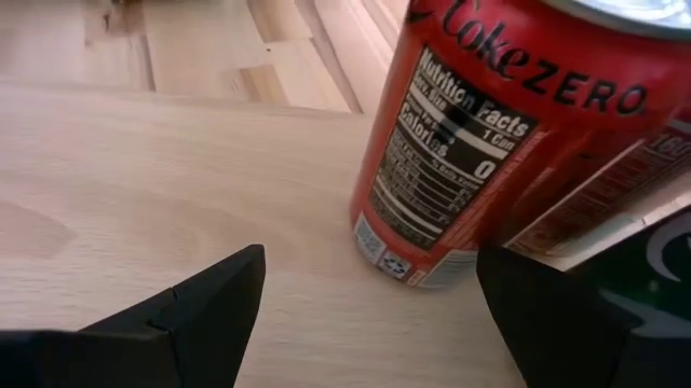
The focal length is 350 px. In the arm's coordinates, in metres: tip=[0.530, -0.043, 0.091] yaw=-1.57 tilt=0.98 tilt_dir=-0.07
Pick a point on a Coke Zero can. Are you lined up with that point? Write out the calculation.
Coke Zero can: at (507, 140)
Spot straight below the gripper: (354, 308)
Gap right in the image ≈ 0.022 m
Gap up in the image ≈ 0.008 m
Image right, in the arm's axes = (cos(yaw), sin(yaw)) = (cos(-1.57), sin(-1.57)) = (0.001, -1.000)
Image up, in the arm's axes = (-sin(yaw), cos(yaw)) = (1.000, 0.001)
Move = gap right × image right + gap up × image up = 0.022 × (0.001, -1.000) + 0.008 × (1.000, 0.001) = (0.008, -0.022) m
Target = tip + move = (0.530, -0.043) + (0.008, -0.022) = (0.538, -0.065) m
Length of the move = √(0.008² + (-0.022)²) = 0.023 m
Lined up (within 0.02 m)? 0.023 ≥ 0.02, so no
